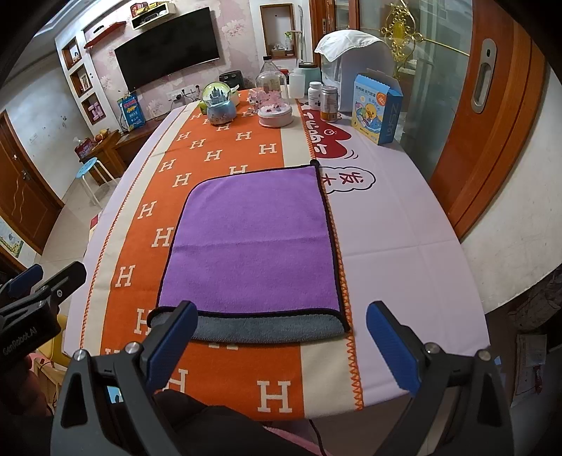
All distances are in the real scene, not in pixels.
Quick check: how far is point (438, 94) from point (325, 287)? Answer in a sentence.
The 3D distance between point (438, 94) and point (325, 287) comes to 66 cm.
Quick check: how far is point (185, 208) from point (296, 125)? Answer in a sentence.
The 3D distance between point (185, 208) and point (296, 125) comes to 40 cm.
Quick check: how far is point (413, 204) from point (218, 66)? Answer in a sentence.
The 3D distance between point (413, 204) and point (218, 66) comes to 225 cm.
Identify whichever of point (185, 208) and point (218, 66) lies farther from the camera. Answer in a sentence.
Of point (185, 208) and point (218, 66), the camera is farther from point (218, 66).
depth from camera for point (296, 125)
Answer in a sentence.
In this image, the depth of point (296, 125) is roughly 57 cm.
Checking: how far is point (438, 94) from my camera right now? Answer in a sentence.
In camera coordinates, point (438, 94) has a depth of 40 cm.
Which lies at the greater depth: point (325, 287) or point (413, 204)? Answer in a sentence.
Ranking point (325, 287) and point (413, 204) by depth, the farther comes out as point (413, 204).
